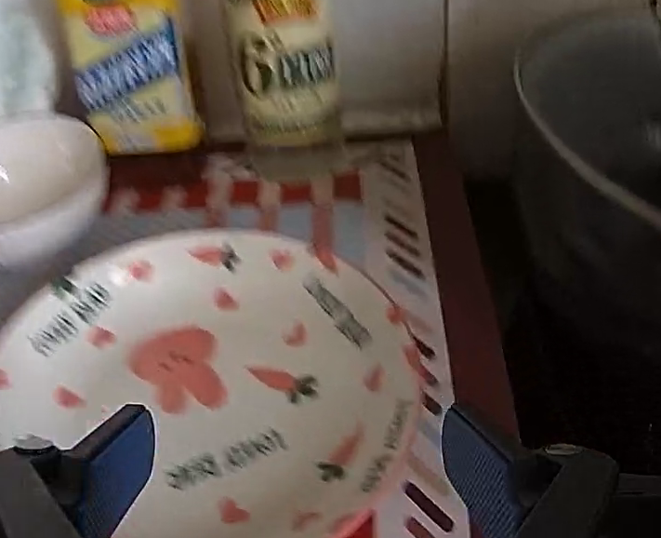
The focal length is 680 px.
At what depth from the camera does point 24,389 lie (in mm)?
299

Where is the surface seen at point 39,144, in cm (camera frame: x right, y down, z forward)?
(-18.5, -7.9, 40.9)

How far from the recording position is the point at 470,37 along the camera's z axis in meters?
0.449

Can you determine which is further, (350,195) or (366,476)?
(350,195)

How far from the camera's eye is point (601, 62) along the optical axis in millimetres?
355

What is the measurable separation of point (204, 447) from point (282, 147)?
20.9cm

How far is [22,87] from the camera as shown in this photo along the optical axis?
432mm

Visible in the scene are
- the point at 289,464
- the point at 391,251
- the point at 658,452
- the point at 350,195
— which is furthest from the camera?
the point at 350,195

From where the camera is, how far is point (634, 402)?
309 millimetres

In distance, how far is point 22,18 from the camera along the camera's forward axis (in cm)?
42.4

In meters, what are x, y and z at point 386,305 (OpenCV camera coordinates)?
(0.025, 0.016, 0.306)

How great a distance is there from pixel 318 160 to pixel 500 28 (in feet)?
0.514

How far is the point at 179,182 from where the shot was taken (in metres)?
0.448

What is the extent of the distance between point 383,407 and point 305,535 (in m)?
0.064

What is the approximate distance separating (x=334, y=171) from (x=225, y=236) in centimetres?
12.2

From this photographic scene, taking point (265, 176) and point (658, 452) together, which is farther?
point (265, 176)

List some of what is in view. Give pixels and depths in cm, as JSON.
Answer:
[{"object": "bunny plate", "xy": [198, 390], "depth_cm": 31.1}]

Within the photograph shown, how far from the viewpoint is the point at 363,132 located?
48.9cm
